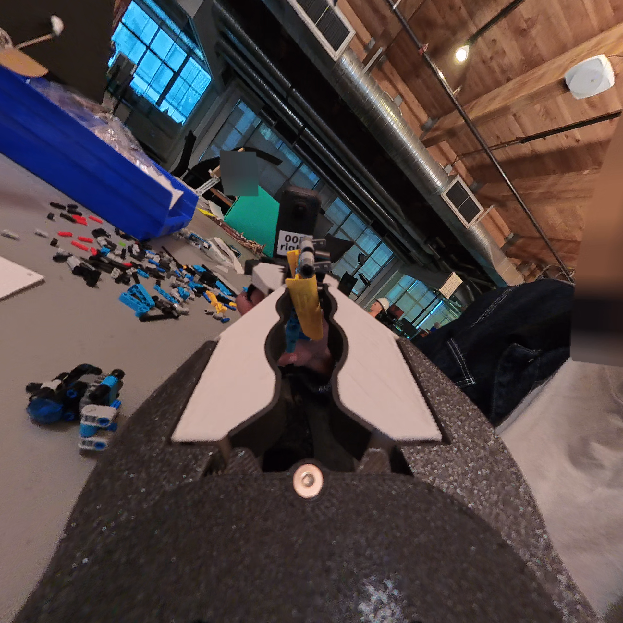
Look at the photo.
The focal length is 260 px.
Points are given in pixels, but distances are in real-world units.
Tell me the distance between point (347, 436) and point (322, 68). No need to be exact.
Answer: 4.1 metres
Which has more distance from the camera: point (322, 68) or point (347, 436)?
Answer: Point (322, 68)
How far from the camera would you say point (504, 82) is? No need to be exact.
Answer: 2.7 metres
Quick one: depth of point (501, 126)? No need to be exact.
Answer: 3.0 metres
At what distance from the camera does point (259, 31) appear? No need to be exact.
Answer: 3.9 metres
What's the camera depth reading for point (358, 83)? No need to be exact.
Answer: 3.0 metres
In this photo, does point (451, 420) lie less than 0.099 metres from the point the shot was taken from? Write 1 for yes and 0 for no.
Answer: 1
